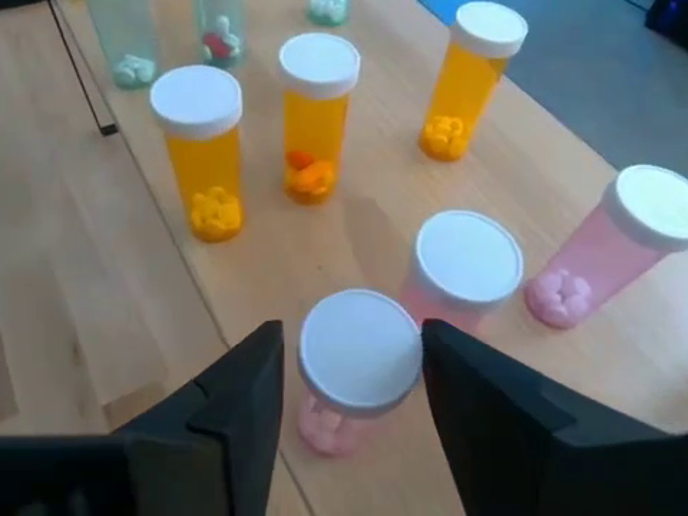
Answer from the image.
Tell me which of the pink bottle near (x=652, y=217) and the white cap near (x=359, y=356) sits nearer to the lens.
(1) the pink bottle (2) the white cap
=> (2) the white cap
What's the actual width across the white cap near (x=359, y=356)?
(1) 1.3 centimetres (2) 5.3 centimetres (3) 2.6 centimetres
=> (3) 2.6 centimetres
